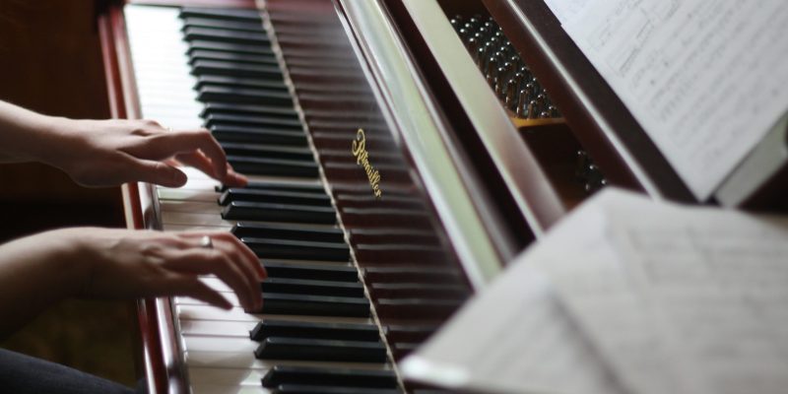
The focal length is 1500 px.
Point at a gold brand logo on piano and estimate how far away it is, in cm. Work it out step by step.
Location: (365, 163)
Edge pixels: (356, 132), (379, 197)
Size in the image = sqrt((379 - 356)^2 + (197 - 132)^2) = 69 px
Real size ≈ 5.5 cm
Distance from the camera = focal length * real size / size in the image = 1500 * 5.5 / 69 = 119.6 cm
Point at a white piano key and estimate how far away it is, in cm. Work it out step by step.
Location: (262, 364)
Edge pixels: (185, 357), (390, 366)
Size in the image = sqrt((390 - 185)^2 + (366 - 357)^2) = 205 px
Real size ≈ 14.6 cm
Distance from the camera = focal length * real size / size in the image = 1500 * 14.6 / 205 = 106.8 cm
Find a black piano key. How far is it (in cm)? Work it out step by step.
Location: (320, 350)
Edge pixels: (257, 348), (385, 352)
Size in the image = sqrt((385 - 257)^2 + (352 - 348)^2) = 128 px
Real size ≈ 9.1 cm
Distance from the camera = focal length * real size / size in the image = 1500 * 9.1 / 128 = 106.6 cm
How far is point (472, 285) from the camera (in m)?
0.95
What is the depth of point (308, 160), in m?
1.33
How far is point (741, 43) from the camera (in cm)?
101.8
